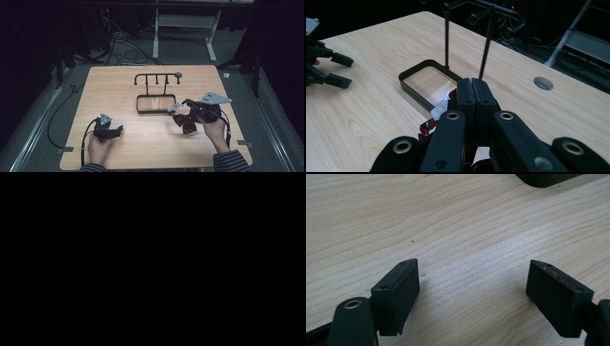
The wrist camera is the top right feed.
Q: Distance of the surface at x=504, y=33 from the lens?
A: I'd estimate 159 millimetres.
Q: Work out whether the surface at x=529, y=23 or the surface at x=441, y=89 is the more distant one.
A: The surface at x=529, y=23, by depth.
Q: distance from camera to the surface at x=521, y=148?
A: Roughly 53 millimetres from the viewpoint.
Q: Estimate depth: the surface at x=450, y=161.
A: Approximately 48 millimetres.
